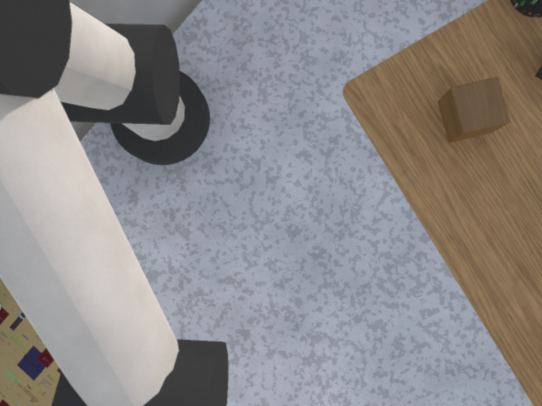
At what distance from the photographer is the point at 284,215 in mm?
588

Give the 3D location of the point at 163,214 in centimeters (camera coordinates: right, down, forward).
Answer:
(-13.8, 1.5, 59.7)

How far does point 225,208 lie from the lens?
0.593m

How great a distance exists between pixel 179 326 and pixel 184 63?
1.118 feet

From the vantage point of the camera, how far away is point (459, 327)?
22.14 inches

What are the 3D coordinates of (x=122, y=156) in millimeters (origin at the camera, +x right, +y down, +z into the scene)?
(-193, -60, 608)

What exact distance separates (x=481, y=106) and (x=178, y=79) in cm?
34.2

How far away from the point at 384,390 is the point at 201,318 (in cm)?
24.2

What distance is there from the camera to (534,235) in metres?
0.567

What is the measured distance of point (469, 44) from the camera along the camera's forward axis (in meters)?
0.593

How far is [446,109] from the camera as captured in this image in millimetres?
564

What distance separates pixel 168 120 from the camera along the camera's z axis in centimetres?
45.3

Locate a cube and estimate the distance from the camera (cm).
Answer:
(473, 109), 53.0 cm

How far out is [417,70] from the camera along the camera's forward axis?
0.594m
